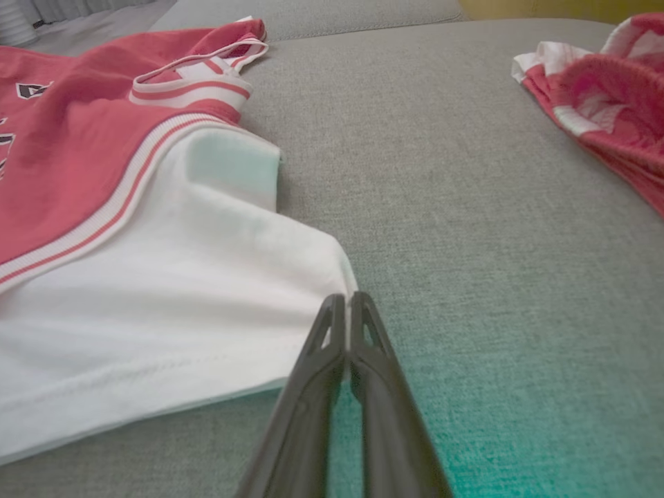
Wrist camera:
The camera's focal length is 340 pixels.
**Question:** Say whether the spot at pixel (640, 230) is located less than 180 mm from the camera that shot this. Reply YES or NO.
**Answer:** YES

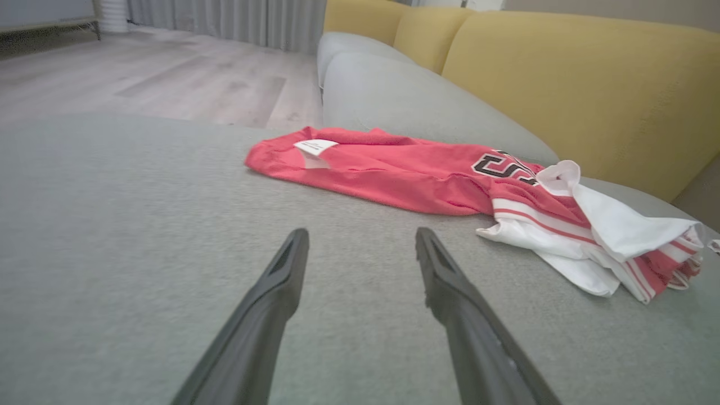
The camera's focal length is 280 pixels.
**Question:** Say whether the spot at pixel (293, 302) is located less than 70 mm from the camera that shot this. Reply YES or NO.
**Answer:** NO

